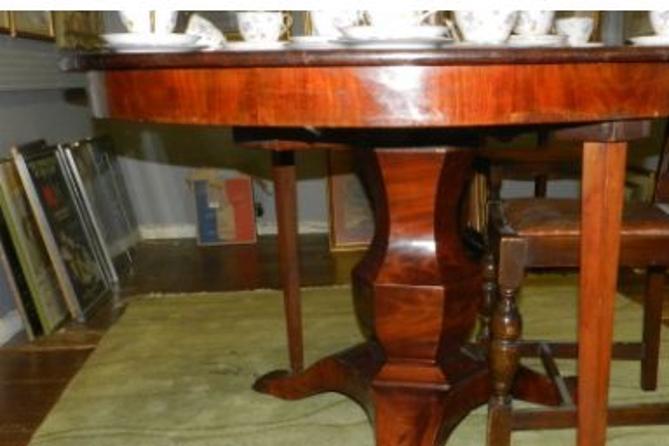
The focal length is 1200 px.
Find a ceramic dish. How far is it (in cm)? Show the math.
Location: (394, 42)
Edge pixels: (335, 44), (452, 42)
Span in pixels = √((452 - 335)² + (44 - 42)²) = 117 px
Physical span ≈ 16.4 cm
Depth = focal length × physical span / span in pixels = 1200 × 16.4 / 117 = 168.2 cm
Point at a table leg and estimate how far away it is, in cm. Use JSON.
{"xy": [406, 337], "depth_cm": 220.3}
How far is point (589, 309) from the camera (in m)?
1.928
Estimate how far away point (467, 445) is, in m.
2.379
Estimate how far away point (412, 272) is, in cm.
217.0
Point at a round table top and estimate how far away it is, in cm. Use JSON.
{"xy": [408, 87], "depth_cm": 167.5}
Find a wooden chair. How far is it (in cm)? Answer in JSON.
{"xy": [641, 248], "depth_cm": 209.1}
